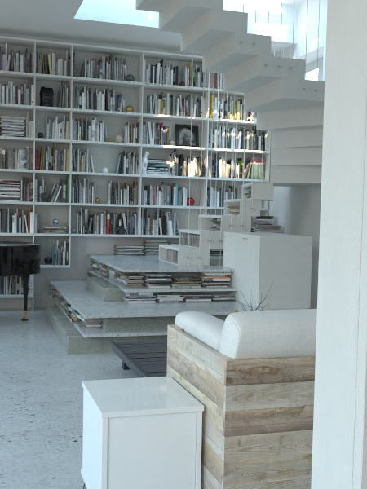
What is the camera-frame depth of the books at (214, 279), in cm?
721.0
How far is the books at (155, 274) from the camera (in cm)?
703.7
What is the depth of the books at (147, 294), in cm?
686.1
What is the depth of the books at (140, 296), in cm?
685.1
